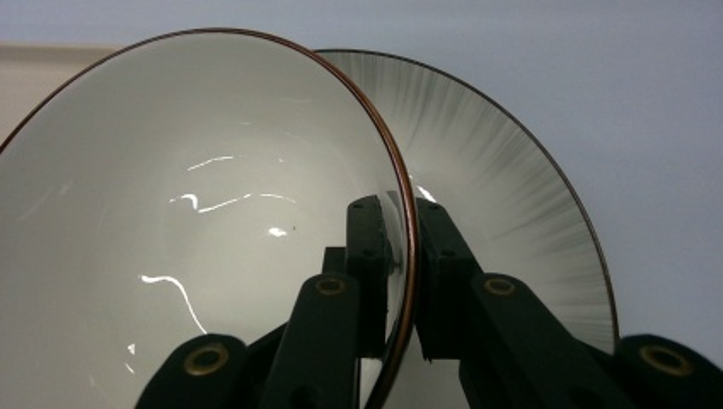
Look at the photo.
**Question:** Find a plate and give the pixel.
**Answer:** 520,196

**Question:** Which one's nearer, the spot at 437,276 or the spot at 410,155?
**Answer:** the spot at 437,276

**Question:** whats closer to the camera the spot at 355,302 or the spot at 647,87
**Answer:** the spot at 355,302

